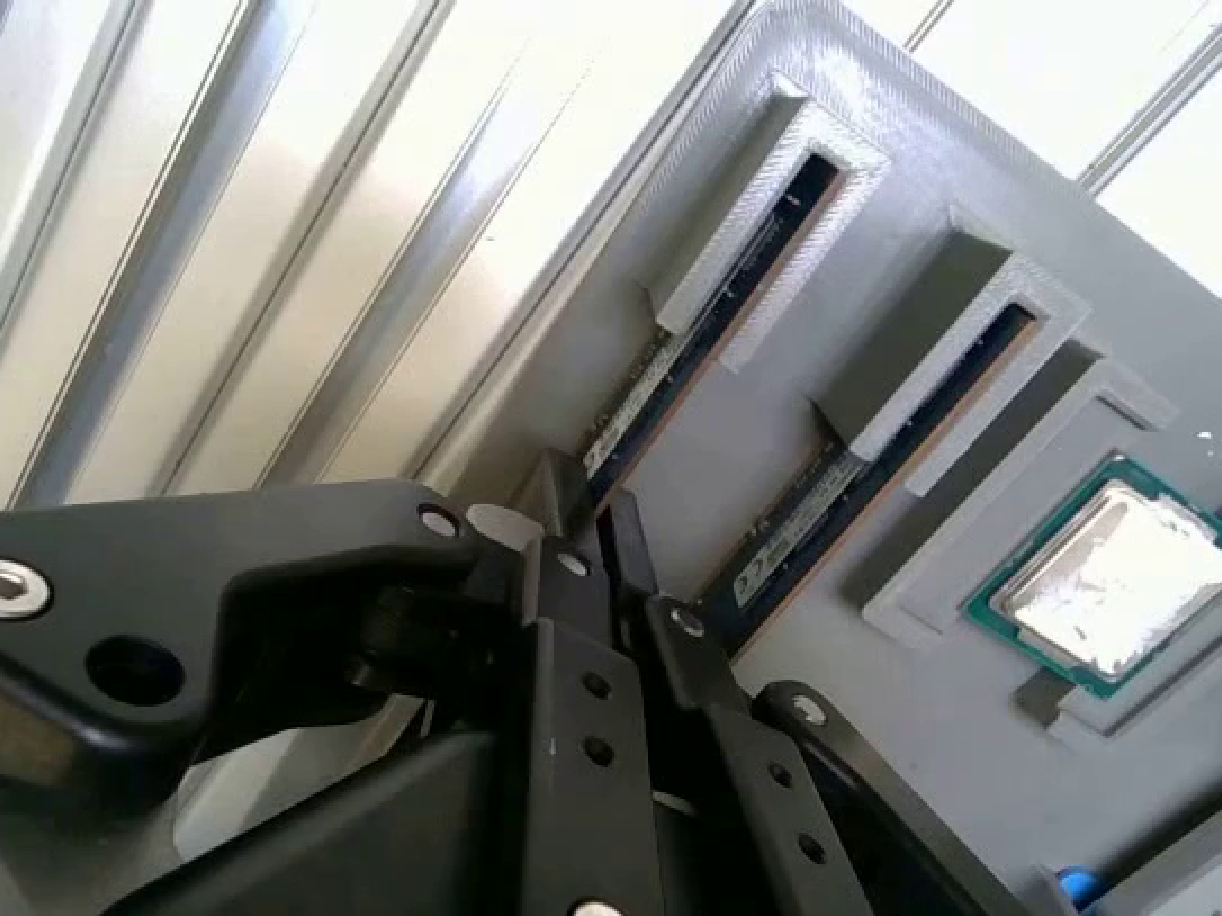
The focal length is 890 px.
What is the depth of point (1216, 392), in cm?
14.7
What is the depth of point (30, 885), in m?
0.059
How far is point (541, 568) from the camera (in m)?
0.117
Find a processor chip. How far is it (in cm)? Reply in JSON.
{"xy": [1128, 563], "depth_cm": 15.0}
